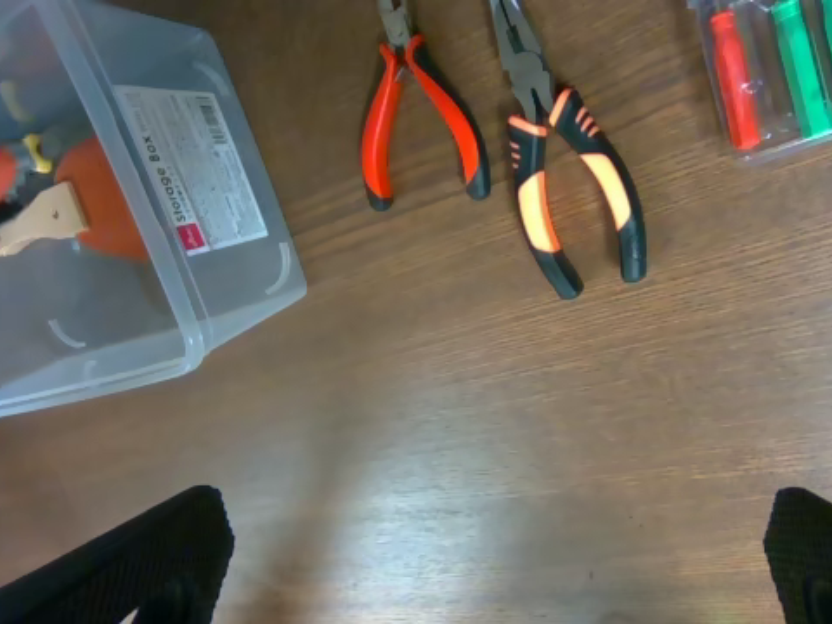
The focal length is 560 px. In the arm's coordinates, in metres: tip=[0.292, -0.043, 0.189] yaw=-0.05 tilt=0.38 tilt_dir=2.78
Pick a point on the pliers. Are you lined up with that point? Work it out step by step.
Pliers: pixel (406, 45)
Going straight down, the gripper lands at: (641, 270)
Gap right in the picture ≈ -0.119 m
Gap up in the picture ≈ 0.100 m
Picture right, in the arm's axes = (cos(yaw), sin(yaw)) = (cos(-0.05), sin(-0.05)) = (0.999, -0.050)
Picture up, in the arm's axes = (-sin(yaw), cos(yaw)) = (0.050, 0.999)
Move = gap right × picture right + gap up × picture up = -0.119 × (0.999, -0.050) + 0.100 × (0.050, 0.999) = (-0.114, 0.106) m
Goal = tip + move = (0.292, -0.043) + (-0.114, 0.106) = (0.178, 0.063) m
Length of the move = √((-0.114)² + 0.106²) = 0.156 m
Lined up (within 0.02 m)? 0.156 ≥ 0.02, so no
